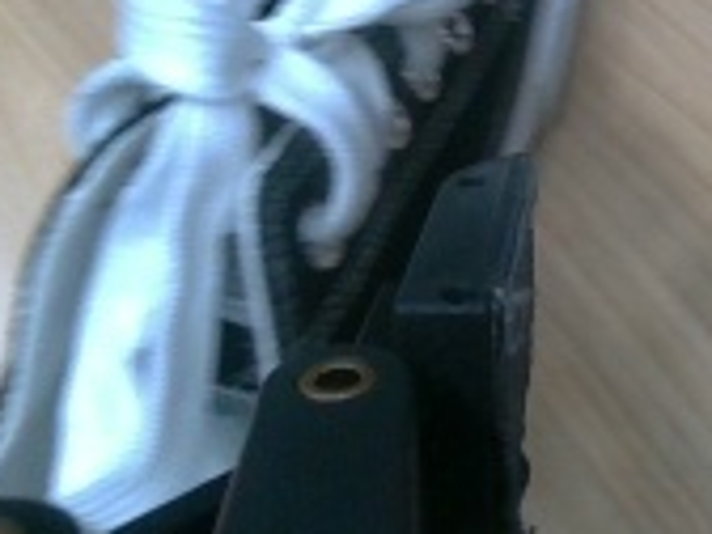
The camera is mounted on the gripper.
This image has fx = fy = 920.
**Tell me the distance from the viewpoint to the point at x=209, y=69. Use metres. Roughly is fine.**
Roughly 0.13 metres.

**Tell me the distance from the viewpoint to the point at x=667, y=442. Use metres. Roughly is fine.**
Roughly 0.19 metres.

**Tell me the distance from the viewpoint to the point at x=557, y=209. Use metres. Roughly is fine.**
Roughly 0.21 metres.

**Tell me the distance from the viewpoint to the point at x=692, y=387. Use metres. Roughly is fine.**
Roughly 0.19 metres.

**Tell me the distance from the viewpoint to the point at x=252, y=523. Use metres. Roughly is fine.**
Roughly 0.06 metres.

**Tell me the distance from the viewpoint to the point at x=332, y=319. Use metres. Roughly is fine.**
Roughly 0.13 metres.

